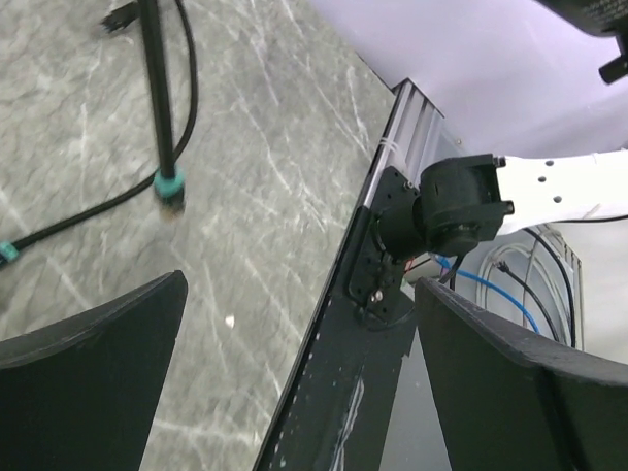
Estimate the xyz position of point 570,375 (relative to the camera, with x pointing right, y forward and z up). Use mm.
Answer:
(40, 62, -22)

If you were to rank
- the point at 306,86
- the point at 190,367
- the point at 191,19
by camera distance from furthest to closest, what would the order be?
1. the point at 306,86
2. the point at 191,19
3. the point at 190,367

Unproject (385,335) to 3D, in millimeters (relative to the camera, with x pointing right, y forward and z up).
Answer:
(77, 439, -109)

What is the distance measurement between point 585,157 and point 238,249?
31.8 cm

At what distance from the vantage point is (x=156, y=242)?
1.048 feet

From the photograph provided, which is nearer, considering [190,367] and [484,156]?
[190,367]

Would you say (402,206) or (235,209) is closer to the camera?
(235,209)

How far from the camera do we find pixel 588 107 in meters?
0.583

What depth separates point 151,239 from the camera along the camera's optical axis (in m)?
0.318

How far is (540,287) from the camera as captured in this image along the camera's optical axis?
2.239 feet

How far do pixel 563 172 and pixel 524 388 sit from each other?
0.343 meters

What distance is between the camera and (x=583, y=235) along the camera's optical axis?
0.864 m

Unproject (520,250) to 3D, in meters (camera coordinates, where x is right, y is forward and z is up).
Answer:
(0.346, 0.672, -0.026)

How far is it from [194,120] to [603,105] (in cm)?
56.9

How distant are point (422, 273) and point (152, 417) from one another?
431 mm

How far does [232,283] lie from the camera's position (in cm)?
35.0

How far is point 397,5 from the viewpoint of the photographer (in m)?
0.554

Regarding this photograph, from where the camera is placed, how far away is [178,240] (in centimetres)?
33.2

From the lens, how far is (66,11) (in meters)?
0.330

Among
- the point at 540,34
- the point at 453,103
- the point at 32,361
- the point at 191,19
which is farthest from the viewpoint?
the point at 453,103

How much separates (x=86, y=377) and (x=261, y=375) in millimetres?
270

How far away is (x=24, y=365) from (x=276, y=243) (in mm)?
323

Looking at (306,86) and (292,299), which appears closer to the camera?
(292,299)
